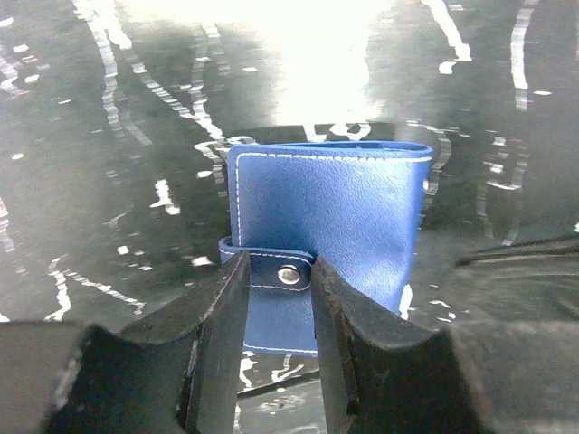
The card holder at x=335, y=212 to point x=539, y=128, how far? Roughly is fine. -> About 0.11 m.
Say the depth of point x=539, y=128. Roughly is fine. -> About 0.16 m.
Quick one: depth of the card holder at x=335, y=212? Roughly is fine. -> About 0.14 m.
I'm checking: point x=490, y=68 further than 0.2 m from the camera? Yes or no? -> No.
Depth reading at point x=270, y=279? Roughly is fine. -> About 0.15 m.
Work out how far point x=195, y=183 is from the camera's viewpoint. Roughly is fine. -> About 0.15 m.
